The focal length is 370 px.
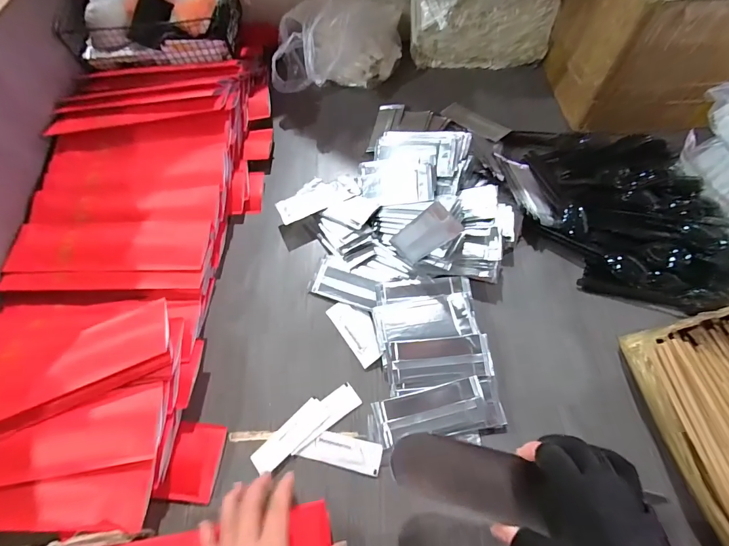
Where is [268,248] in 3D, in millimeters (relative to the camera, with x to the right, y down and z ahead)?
(-142, -37, 546)

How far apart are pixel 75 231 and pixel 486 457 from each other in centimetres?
59.3

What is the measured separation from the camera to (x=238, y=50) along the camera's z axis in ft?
2.205

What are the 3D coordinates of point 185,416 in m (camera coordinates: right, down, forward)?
(-0.206, 0.164, 0.433)

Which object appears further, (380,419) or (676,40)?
(676,40)

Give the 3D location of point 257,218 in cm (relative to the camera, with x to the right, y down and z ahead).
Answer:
(-16.5, -8.5, 57.0)

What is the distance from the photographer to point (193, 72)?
615 millimetres

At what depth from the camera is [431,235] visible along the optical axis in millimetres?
451

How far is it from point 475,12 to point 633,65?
0.274 meters

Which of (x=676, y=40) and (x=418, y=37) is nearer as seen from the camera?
(x=676, y=40)

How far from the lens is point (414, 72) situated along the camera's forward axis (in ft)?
2.342

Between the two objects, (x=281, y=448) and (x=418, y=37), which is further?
(x=418, y=37)

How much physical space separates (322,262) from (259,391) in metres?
0.184

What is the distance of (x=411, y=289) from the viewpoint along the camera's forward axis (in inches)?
19.09

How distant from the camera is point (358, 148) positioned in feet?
2.065

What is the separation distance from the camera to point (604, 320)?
1.559ft

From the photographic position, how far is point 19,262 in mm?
510

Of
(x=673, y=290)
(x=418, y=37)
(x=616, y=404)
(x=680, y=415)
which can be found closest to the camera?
(x=680, y=415)

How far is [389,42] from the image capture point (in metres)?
0.707

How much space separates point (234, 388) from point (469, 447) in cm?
27.5

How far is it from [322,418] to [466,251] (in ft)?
0.899

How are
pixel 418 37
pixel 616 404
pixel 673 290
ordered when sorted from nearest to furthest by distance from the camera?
pixel 616 404 → pixel 673 290 → pixel 418 37

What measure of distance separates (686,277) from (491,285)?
24.8cm
